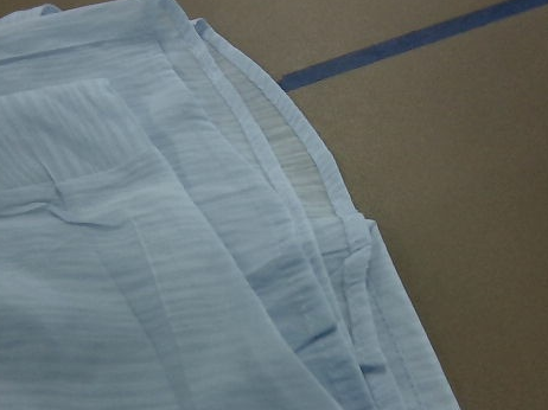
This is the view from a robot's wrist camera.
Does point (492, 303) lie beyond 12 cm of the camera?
yes

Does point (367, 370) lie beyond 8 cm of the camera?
yes

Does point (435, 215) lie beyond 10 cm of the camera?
yes

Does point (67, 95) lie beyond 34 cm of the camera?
no

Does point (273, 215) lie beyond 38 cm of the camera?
no

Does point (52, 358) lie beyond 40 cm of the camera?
no

